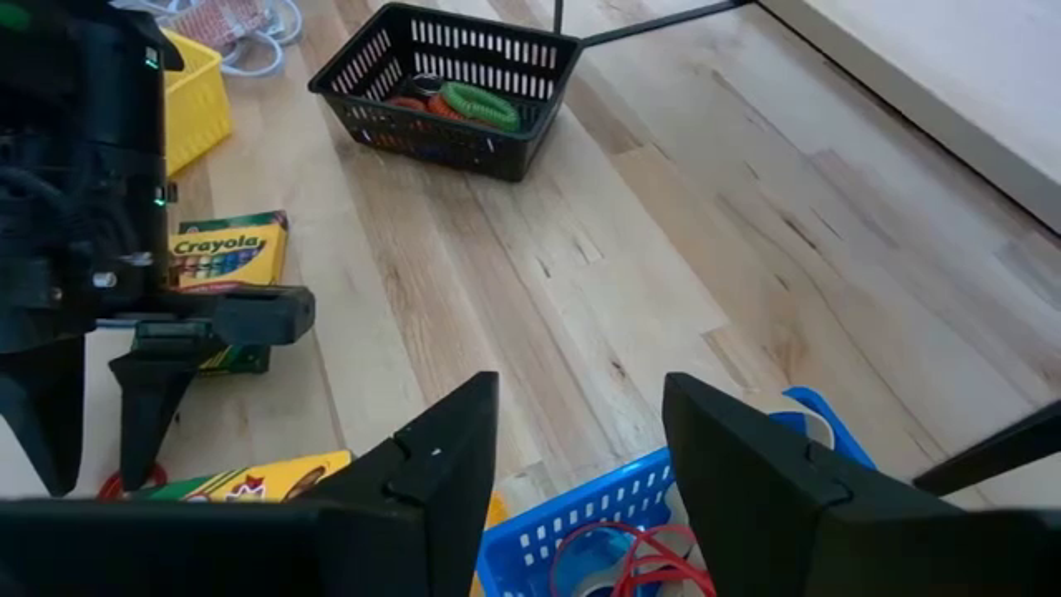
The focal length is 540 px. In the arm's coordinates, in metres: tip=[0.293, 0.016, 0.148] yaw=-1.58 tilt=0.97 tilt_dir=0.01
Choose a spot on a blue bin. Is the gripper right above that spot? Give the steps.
Blue bin: pixel (622, 514)
Spot straight below the gripper: (564, 521)
Offset right in the image ≈ 0.026 m
Offset up in the image ≈ 0.008 m
Image right, in the arm's axes = (cos(yaw), sin(yaw)) = (cos(-1.58), sin(-1.58)) = (-0.009, -1.000)
Image up, in the arm's axes = (-sin(yaw), cos(yaw)) = (1.000, -0.009)
Move = offset right · image right + offset up · image up = 0.026 · (-0.009, -1.000) + 0.008 · (1.000, -0.009) = (0.008, -0.026) m
New position = tip + move = (0.293, 0.016) + (0.008, -0.026) = (0.301, -0.010) m
Distance to move = √(0.008² + (-0.026)²) = 0.027 m
Lined up (within 0.02 m)? 0.027 ≥ 0.02, so no
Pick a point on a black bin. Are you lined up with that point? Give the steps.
Black bin: pixel (456, 83)
Spot straight below the gripper: (564, 521)
Offset right in the image ≈ -0.067 m
Offset up in the image ≈ 0.298 m
Image right, in the arm's axes = (cos(yaw), sin(yaw)) = (cos(-1.58), sin(-1.58)) = (-0.009, -1.000)
Image up, in the arm's axes = (-sin(yaw), cos(yaw)) = (1.000, -0.009)
Move = offset right · image right + offset up · image up = -0.067 · (-0.009, -1.000) + 0.298 · (1.000, -0.009) = (0.299, 0.064) m
New position = tip + move = (0.293, 0.016) + (0.299, 0.064) = (0.592, 0.080) m
Distance to move = √(0.299² + 0.064²) = 0.306 m
Lined up (within 0.02 m)? 0.306 ≥ 0.02, so no
